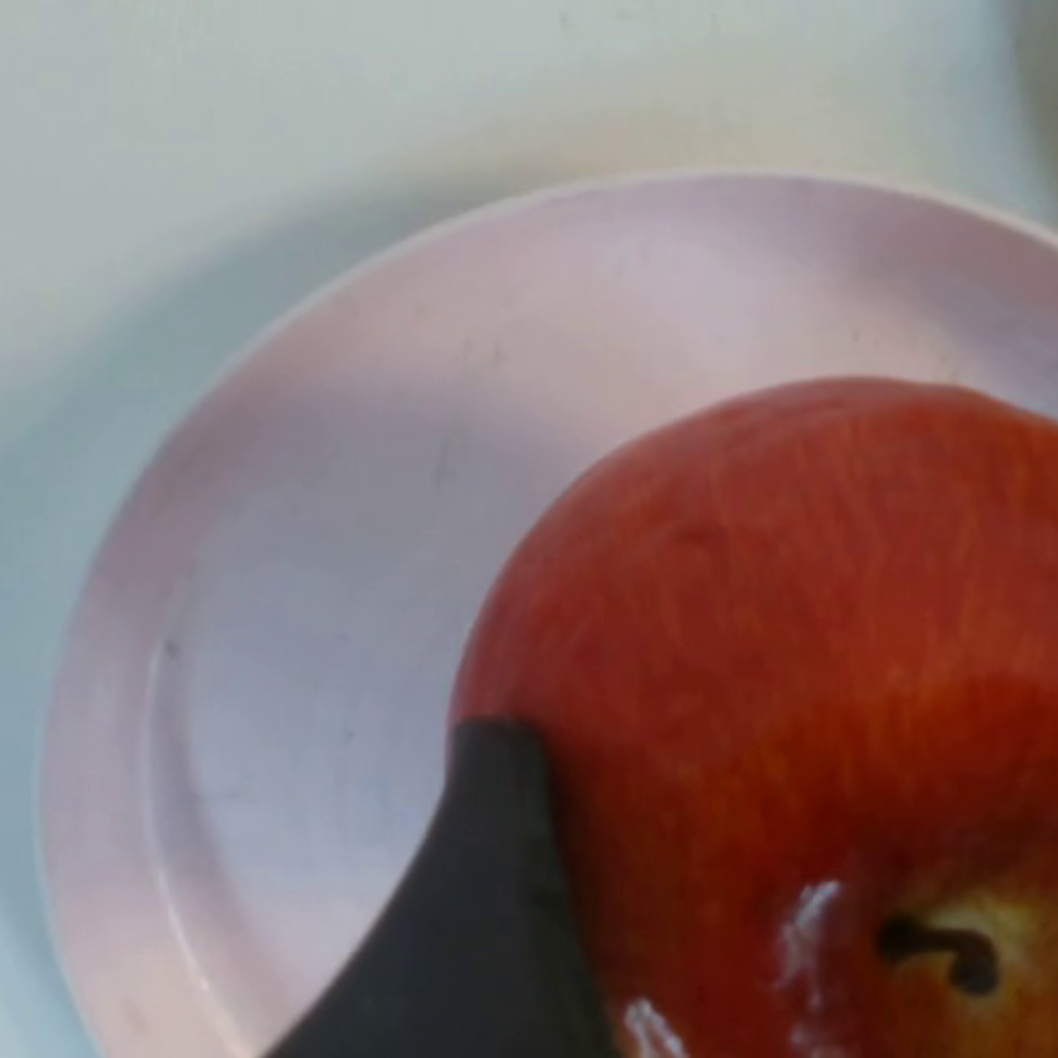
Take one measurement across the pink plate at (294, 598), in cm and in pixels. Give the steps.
True size ≈ 15.6 cm
Edge pixels: (41, 841), (969, 207)
Size in the image = √((969 - 41)² + (841 - 207)²) = 1124 px
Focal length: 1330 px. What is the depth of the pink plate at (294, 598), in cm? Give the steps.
Distance from the camera = focal length · true size / size in the image = 1330 · 15.6 / 1124 = 18.5 cm
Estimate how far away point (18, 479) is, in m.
0.21
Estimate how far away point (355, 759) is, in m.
0.21
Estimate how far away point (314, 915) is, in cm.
21.9
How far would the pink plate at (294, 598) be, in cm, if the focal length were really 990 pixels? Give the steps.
Distance from the camera = focal length · true size / size in the image = 990 · 15.6 / 1124 = 13.7 cm
